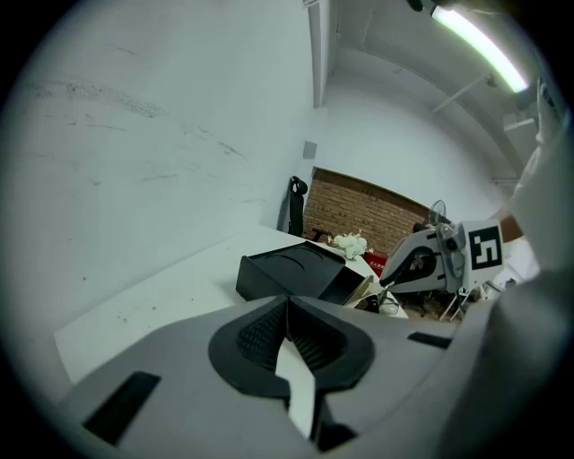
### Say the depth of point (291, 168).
118.9 cm.

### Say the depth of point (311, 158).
158.7 cm.

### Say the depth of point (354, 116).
139.7 cm.

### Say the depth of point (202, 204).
30.8 cm.

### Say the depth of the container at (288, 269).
25.8 cm.

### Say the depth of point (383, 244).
182.6 cm.

